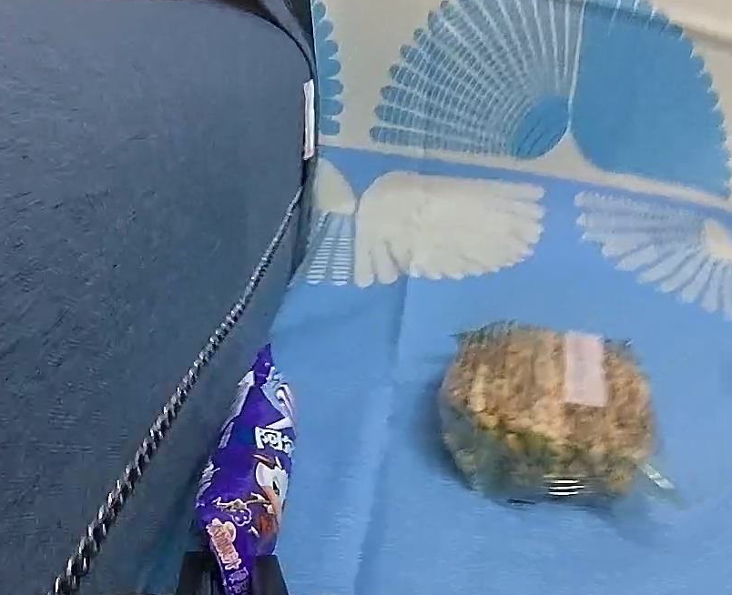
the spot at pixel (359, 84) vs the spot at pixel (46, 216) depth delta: 34.8 centimetres
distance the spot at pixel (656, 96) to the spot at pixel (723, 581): 38.2 centimetres
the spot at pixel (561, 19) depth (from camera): 45.8 centimetres
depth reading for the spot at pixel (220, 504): 15.1 centimetres
